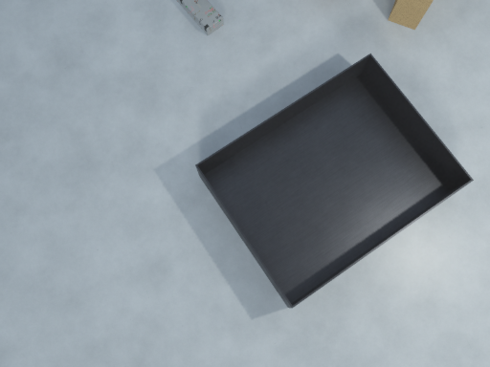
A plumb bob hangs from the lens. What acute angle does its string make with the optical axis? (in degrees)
14°.
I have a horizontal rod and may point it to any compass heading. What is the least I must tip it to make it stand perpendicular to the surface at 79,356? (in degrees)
90°.
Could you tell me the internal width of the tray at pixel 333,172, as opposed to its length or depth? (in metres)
0.195 meters.
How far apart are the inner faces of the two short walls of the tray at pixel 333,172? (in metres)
0.257 meters.
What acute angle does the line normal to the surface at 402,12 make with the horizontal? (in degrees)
0°.
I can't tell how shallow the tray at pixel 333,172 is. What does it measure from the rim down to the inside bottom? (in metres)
0.052 meters.
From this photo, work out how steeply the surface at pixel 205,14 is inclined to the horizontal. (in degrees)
0°.
